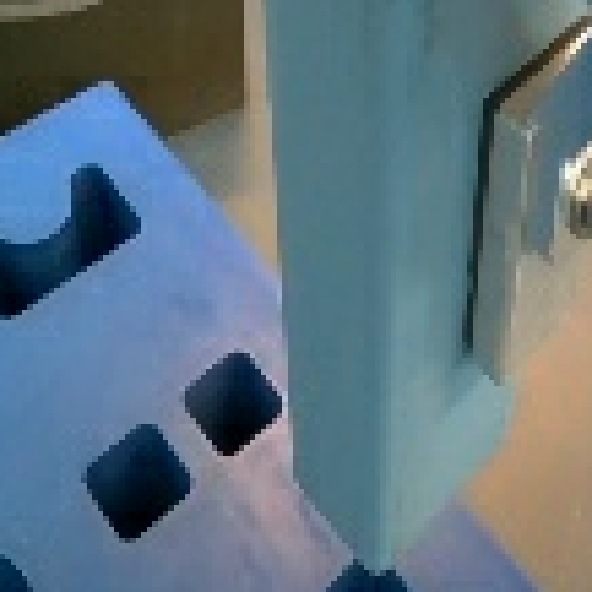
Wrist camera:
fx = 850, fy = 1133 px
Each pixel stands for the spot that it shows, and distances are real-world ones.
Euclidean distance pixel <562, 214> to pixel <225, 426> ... 6.7 in
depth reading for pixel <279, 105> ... 4.9 in
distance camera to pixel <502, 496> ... 11.6 in
